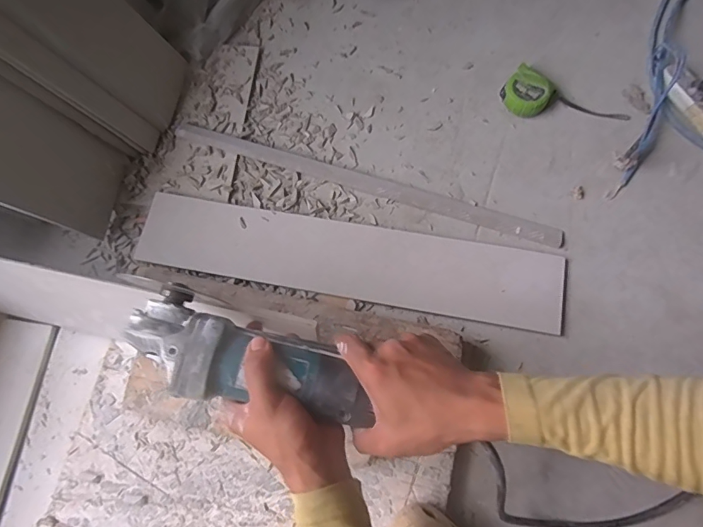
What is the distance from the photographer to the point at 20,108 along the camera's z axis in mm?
569

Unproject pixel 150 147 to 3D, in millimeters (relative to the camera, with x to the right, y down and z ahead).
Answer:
(-315, -182, 698)

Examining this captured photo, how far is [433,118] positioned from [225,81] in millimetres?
345

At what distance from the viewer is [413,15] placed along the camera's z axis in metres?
0.742

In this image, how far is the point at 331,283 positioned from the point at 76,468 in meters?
0.400

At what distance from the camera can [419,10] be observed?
74.4 cm

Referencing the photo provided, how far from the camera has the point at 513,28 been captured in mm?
720

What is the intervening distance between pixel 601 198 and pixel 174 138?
0.642 metres

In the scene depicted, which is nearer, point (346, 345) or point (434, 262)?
point (346, 345)

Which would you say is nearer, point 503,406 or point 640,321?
point 503,406

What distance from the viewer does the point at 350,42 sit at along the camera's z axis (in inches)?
28.98

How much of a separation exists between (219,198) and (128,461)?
0.373 metres

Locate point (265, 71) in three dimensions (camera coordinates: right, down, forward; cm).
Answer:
(-14.2, -31.8, 73.8)

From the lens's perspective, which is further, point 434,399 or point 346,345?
point 346,345

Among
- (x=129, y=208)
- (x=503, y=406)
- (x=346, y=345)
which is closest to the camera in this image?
(x=503, y=406)

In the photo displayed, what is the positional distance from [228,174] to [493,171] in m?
0.397

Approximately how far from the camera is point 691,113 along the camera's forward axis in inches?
24.64

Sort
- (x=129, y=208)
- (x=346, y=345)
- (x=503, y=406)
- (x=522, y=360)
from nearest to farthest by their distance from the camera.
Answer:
(x=503, y=406)
(x=346, y=345)
(x=522, y=360)
(x=129, y=208)

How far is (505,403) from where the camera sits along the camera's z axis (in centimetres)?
33.2

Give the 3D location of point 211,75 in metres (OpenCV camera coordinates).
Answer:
(-0.232, -0.311, 0.739)

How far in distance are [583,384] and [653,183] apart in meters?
0.432

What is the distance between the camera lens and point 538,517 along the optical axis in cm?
53.2

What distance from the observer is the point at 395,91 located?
70.1cm
